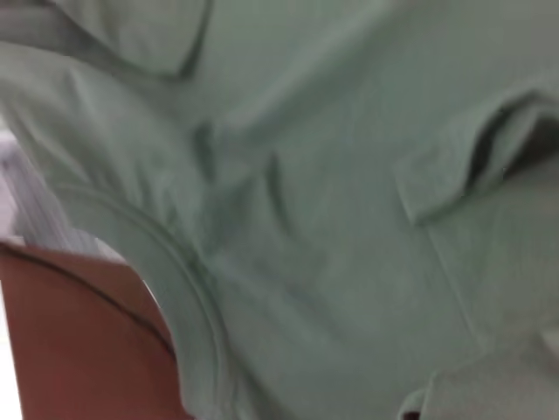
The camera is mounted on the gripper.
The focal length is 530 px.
the surface at (334, 52) depth:
26.0 centimeters
the surface at (276, 211) depth (from camera):
27.9 centimeters
camera depth of the surface at (279, 176):
28.1 centimeters
the surface at (276, 211) → the surface at (279, 176) length:
1.9 centimeters
